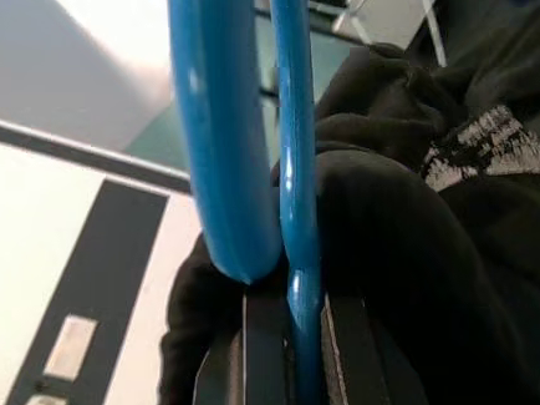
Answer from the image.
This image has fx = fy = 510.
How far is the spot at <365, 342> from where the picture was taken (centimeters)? 8 centimeters or so.
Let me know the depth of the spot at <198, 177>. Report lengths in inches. About 3 inches from the camera.
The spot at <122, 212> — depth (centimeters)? Roughly 129 centimeters from the viewpoint.
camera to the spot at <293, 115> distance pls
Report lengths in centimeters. About 8 centimeters.
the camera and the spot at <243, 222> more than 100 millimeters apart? Nope.
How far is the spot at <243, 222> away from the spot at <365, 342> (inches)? About 1 inch, straight-line.
